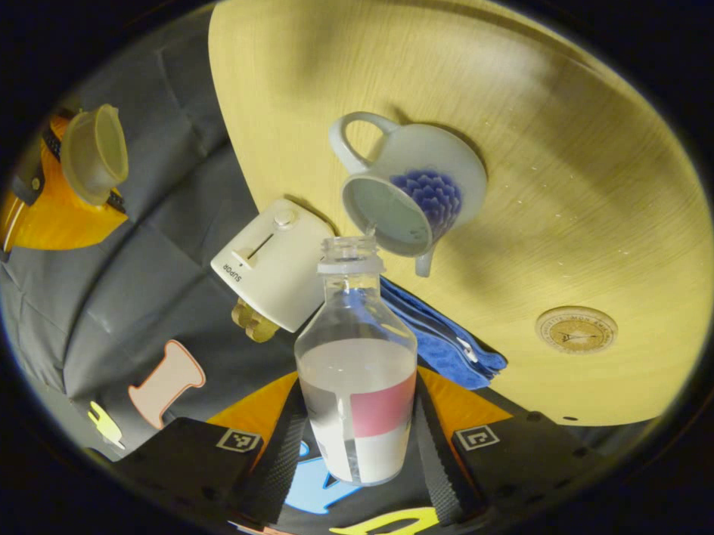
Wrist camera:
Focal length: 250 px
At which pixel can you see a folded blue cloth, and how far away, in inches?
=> column 444, row 341, 13.2 inches
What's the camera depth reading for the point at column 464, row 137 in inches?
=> 4.7
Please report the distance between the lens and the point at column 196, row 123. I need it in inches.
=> 13.7
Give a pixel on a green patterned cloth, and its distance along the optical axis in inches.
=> not in view
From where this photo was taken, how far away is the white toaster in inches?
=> 11.4
